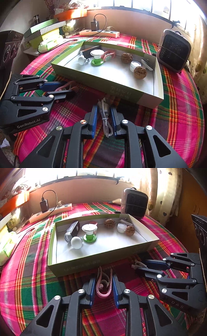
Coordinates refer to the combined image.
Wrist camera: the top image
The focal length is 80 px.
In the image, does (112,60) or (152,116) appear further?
(112,60)

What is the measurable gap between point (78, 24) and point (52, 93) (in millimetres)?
648

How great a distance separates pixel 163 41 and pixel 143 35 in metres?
0.351

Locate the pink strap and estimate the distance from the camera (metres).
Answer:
(65,86), 0.142 metres

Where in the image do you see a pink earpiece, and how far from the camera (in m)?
(108, 54), 0.202 m

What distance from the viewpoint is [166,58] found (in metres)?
0.189

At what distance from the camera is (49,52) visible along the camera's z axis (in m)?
0.292

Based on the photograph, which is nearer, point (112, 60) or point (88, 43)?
point (112, 60)

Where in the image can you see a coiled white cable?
(105, 116)

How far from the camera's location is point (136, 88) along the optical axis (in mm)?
153

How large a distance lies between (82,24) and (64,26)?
0.161m

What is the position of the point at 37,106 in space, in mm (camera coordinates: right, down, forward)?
(-85, 26, 75)

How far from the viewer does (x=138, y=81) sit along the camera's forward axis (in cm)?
16.5

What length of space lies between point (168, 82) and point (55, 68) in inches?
11.87

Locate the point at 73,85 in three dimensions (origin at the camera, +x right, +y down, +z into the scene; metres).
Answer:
(-0.060, -0.003, 0.153)

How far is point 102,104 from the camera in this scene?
0.120 meters

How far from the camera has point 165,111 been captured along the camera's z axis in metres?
0.117

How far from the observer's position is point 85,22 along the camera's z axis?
0.512 metres

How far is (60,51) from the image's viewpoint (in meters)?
0.283

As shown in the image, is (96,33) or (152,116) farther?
(96,33)
